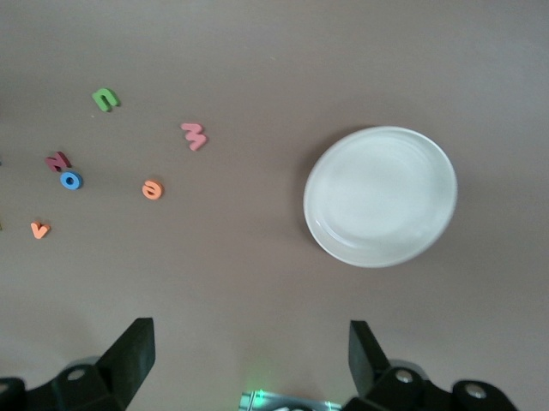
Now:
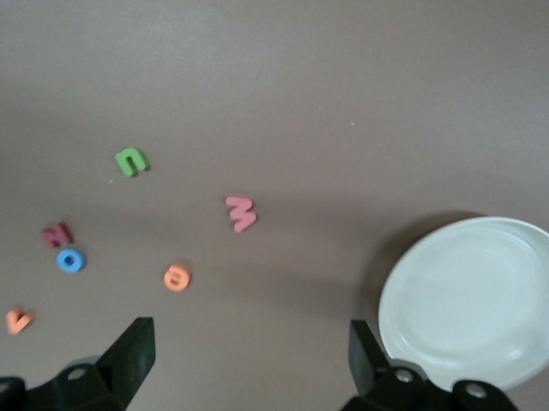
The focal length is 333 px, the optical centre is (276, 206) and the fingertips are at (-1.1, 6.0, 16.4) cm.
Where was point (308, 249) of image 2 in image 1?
[248, 161]
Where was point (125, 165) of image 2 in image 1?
[101, 103]
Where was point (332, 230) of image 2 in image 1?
[265, 145]
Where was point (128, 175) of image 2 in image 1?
[104, 110]
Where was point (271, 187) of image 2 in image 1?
[215, 113]
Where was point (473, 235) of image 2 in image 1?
[373, 143]
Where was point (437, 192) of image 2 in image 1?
[344, 109]
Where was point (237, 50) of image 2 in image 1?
[175, 2]
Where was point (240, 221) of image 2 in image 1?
[194, 142]
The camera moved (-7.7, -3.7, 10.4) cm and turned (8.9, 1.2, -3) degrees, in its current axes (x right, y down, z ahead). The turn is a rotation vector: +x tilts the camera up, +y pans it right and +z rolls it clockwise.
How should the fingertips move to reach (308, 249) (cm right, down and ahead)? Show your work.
Match in image 1: (248, 161)
Lens distortion: small
With the camera's turn undone = (248, 161) rotated by (-8.9, -1.2, 3) degrees = (242, 211)
Shift in x = 242 - 308 = -66 px
Pixels from centre = 242 - 276 = -34 px
Depth = (focal length * move right - pixels from centre * move ahead) / shift = (333 * (-7.7) - (-34) * 10.4) / (-66) = (-2564.1 - (-353.6)) / (-66) = -2210.5 / (-66) = 33.5 cm
Right of the camera = (x - centre x) * depth / focal length = (308 - 276) * 33.5 / 333 = 3.2 cm
Down from the camera = (y - centre y) * depth / focal length = (249 - 206) * 33.5 / 333 = 4.3 cm
Offset = (right, down, depth) - fingertips = (3.2, 4.3, 33.5) - (-1.1, 6.0, 16.4) = (4.3, -1.7, 17.1) cm
Between the fingers? no
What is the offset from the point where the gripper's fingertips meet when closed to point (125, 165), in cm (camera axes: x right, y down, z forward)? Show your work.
Match in image 1: (101, 103)
Lens distortion: small, but the point shifts too little to triangulate reliably
Depth: about 31.6 cm
Right of the camera = (x - centre x) * depth / focal length = (125 - 276) * 31.6 / 333 = -14.3 cm
Down from the camera = (y - centre y) * depth / focal length = (165 - 206) * 31.6 / 333 = -3.9 cm
Offset = (right, down, depth) - fingertips = (-14.3, -3.9, 31.6) - (-1.1, 6.0, 16.4) = (-13.2, -9.9, 15.2) cm
Between the fingers? no
